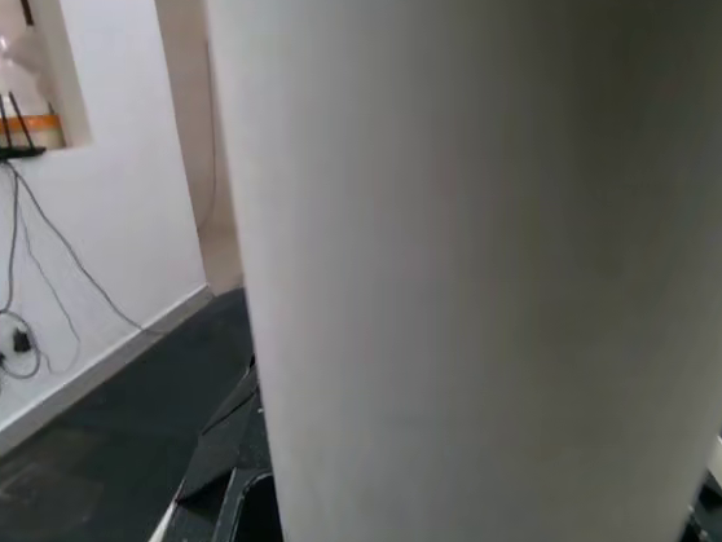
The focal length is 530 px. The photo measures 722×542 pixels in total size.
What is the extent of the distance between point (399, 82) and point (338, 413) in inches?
1.34

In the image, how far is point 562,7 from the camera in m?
0.038

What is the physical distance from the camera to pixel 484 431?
0.052m

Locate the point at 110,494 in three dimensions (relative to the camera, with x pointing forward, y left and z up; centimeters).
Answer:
(36.9, 17.4, -15.5)

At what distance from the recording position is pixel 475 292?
4.7cm

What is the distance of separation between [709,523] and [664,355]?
28 mm

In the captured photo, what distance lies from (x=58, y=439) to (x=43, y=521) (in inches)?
3.68

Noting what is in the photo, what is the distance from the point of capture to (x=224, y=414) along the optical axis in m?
0.078

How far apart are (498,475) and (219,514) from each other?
3.2 cm

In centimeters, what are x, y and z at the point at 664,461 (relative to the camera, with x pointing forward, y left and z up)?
(5.5, -3.2, -2.0)

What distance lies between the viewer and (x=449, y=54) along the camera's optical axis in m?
0.041

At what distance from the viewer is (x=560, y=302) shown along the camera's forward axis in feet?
0.151

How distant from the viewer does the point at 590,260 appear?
0.147 ft

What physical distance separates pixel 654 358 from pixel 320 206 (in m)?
0.035

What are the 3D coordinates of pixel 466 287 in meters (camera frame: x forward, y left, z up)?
(0.047, -0.010, -0.002)

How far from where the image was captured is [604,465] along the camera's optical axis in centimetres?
5.3

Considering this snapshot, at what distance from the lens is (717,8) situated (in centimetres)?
3.8

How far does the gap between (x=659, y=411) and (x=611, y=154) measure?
0.090ft
